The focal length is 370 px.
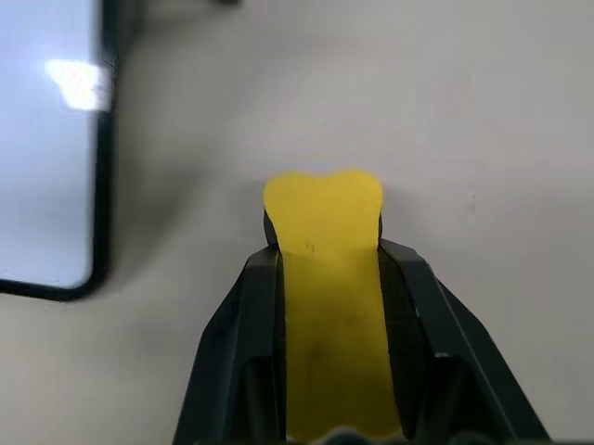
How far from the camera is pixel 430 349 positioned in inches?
2.43

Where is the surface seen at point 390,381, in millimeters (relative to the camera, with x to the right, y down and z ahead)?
(22, 35, 80)

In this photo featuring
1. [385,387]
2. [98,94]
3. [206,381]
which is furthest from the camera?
[98,94]

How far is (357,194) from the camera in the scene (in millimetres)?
100

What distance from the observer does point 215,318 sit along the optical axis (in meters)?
0.069

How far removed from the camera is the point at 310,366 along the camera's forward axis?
82 millimetres

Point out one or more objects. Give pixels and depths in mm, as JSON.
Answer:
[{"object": "eraser", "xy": [324, 306], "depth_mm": 87}]

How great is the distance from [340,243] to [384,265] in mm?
13

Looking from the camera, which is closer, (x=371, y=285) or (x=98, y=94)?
(x=371, y=285)

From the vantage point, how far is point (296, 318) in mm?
86

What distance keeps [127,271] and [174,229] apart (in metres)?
0.021

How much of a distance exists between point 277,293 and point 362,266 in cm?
2.6

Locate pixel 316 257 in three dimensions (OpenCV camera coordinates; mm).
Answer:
(6, 9, 92)

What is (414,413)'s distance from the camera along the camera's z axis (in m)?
0.067

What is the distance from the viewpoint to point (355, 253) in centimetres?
9.2

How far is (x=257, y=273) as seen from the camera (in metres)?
0.079

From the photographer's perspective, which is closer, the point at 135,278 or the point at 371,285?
the point at 371,285

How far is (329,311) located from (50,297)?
0.322ft
